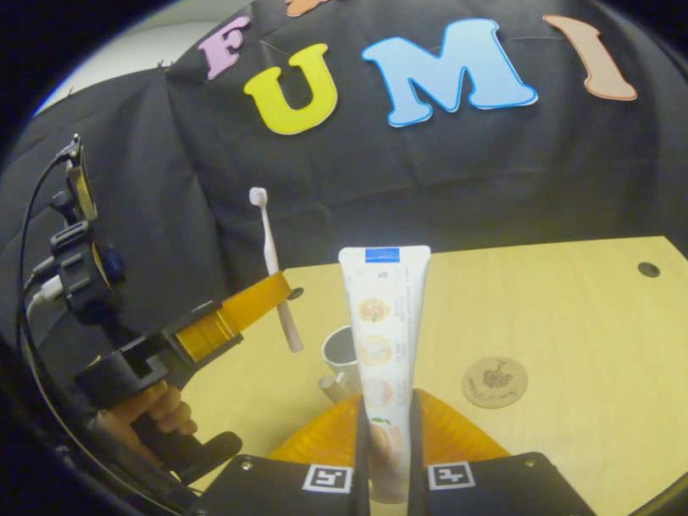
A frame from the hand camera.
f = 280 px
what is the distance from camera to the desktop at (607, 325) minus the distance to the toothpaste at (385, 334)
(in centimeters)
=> 14.8
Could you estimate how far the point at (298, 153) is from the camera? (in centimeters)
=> 75.5
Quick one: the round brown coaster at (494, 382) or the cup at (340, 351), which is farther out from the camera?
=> cup
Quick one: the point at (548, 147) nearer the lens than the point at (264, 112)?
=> yes
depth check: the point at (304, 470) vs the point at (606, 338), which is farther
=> point at (606, 338)
